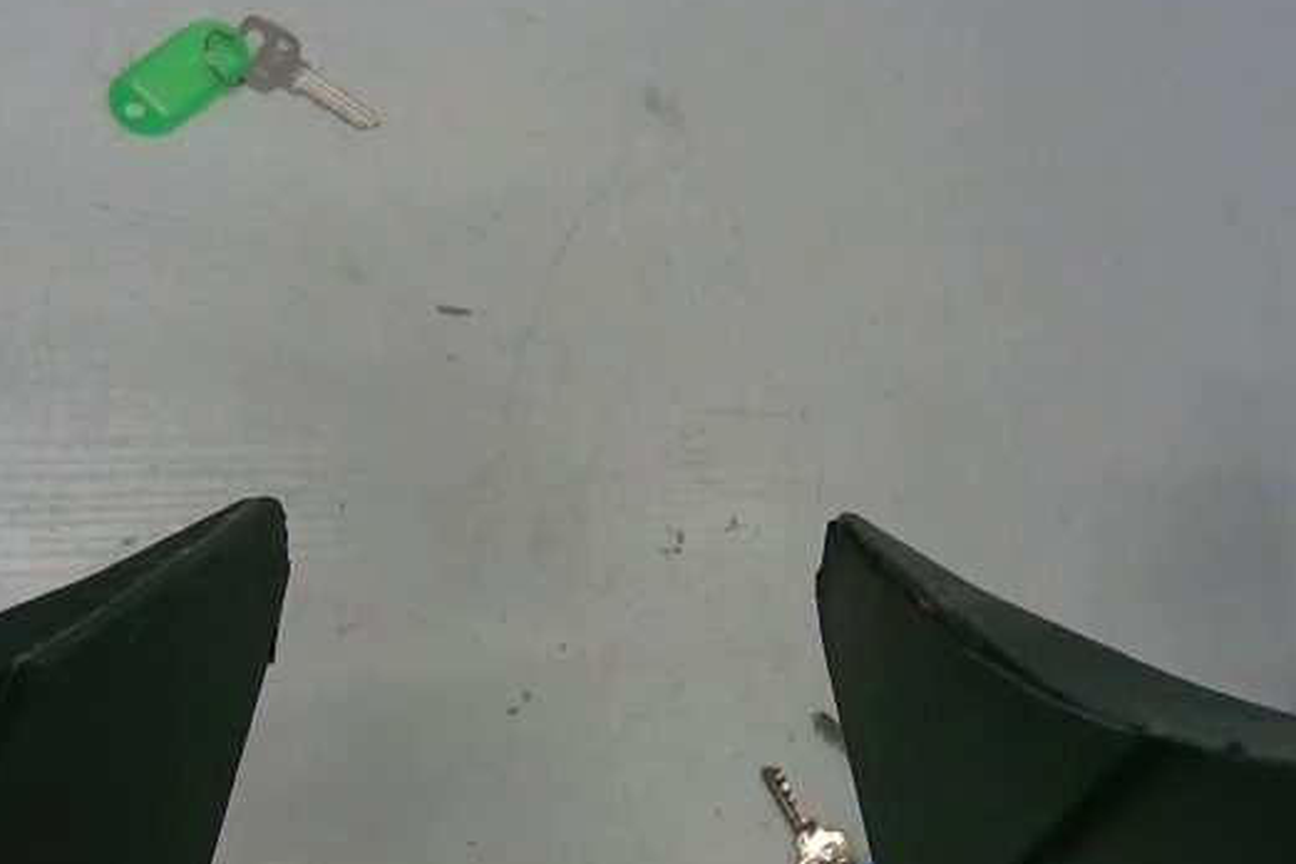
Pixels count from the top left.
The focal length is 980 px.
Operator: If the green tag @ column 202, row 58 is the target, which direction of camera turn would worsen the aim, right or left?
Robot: right
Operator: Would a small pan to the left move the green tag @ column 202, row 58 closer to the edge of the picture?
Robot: no
